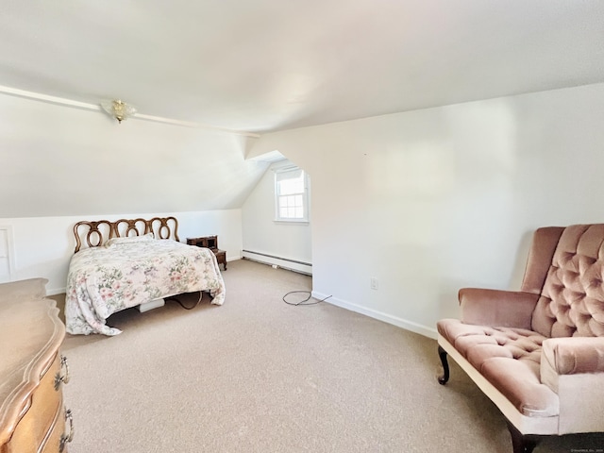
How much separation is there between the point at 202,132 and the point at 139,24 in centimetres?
218

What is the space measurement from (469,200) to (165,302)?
141 inches

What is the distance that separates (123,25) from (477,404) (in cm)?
283

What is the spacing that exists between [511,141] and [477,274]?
1041mm

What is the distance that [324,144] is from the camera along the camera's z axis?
119 inches

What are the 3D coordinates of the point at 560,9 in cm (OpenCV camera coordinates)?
(108, -90, 109)

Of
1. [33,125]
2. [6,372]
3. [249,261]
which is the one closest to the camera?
[6,372]

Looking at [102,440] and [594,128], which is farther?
[594,128]

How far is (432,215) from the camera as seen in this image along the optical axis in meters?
2.32

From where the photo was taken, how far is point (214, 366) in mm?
2031

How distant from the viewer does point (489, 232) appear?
80.7 inches

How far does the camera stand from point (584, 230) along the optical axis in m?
1.60

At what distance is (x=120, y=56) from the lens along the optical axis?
1.52 m

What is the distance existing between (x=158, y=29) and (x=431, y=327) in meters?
2.88

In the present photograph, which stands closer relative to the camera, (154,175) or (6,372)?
(6,372)

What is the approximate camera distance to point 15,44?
4.58 ft

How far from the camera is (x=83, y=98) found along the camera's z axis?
7.23ft

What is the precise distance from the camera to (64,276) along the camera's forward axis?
3691 mm

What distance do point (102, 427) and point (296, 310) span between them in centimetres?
187

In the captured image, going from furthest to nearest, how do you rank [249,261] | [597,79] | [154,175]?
[249,261], [154,175], [597,79]

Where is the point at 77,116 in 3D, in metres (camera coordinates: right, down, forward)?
(-2.17, -1.07, 2.53)

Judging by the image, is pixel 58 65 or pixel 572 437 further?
pixel 58 65

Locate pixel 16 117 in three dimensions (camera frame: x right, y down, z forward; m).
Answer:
(-2.51, -0.96, 2.29)
